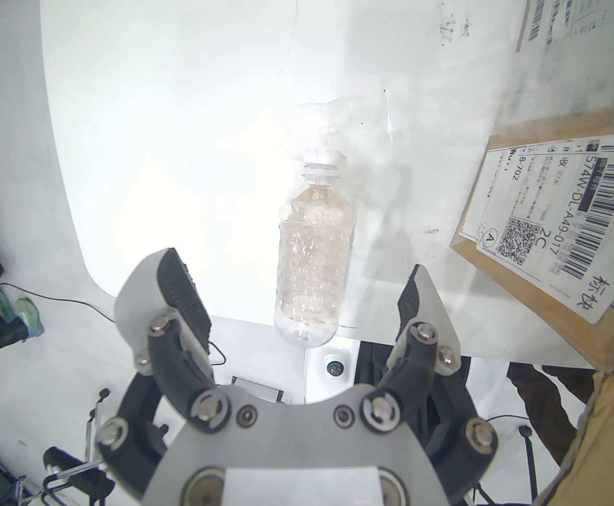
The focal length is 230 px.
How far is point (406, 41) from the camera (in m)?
0.172
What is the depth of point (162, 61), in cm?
20.3
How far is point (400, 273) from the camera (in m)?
0.247
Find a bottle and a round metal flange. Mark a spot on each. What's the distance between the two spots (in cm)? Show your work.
Bottle: pixel (318, 220), depth ≈ 18.8 cm
Round metal flange: pixel (203, 489), depth ≈ 4.5 cm
Gap in the image plane ≈ 8.6 cm
Depth gap = 18.8 - 4.5 = 14.3 cm
Straight-line distance = √(gap in the image plane² + depth gap²) = √(8.6² + 14.3²) = 16.7 cm
